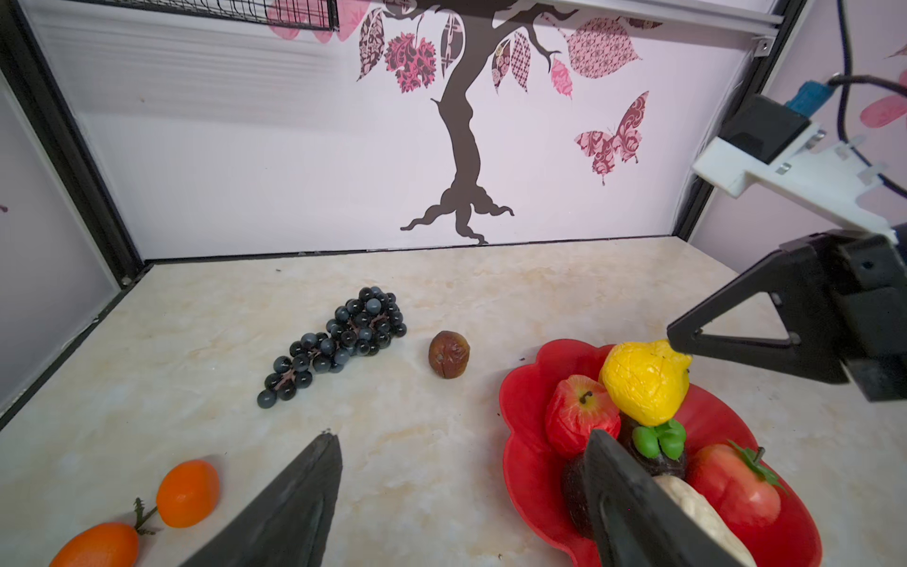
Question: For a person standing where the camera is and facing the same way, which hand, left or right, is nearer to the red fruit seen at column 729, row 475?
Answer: right

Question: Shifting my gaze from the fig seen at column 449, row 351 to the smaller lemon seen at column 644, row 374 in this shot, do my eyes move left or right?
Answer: right

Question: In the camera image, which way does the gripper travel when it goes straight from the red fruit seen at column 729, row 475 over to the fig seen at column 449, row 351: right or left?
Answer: left

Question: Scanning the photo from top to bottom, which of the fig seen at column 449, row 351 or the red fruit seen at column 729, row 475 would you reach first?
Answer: the fig

